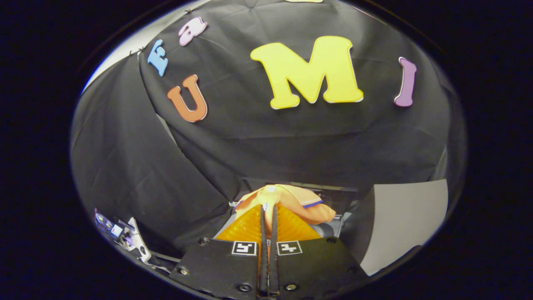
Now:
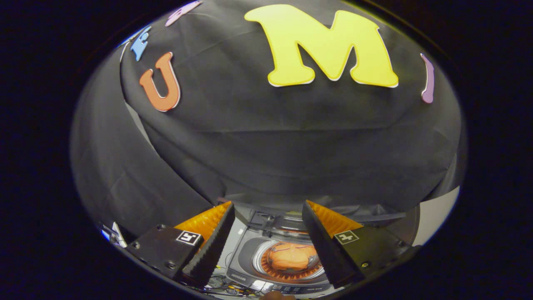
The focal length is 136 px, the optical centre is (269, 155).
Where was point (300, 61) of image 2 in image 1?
[289, 91]
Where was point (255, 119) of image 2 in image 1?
[263, 130]
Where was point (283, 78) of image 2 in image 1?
[280, 104]
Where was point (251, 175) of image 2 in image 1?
[262, 172]
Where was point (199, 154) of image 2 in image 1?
[221, 156]
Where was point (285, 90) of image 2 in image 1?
[282, 110]
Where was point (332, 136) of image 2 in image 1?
[319, 139]
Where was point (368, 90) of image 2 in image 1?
[340, 104]
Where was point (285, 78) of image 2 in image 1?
[281, 103]
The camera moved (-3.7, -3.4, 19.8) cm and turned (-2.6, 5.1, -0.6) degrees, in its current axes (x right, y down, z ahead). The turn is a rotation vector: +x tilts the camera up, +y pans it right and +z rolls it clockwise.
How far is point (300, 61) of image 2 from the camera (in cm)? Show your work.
Same point in image 1: (289, 91)
Lens distortion: too large to triangulate
Estimated depth ≈ 25.5 cm
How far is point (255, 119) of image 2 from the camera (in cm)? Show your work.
Same point in image 1: (263, 130)
Lens distortion: too large to triangulate
Estimated depth ≈ 44.7 cm
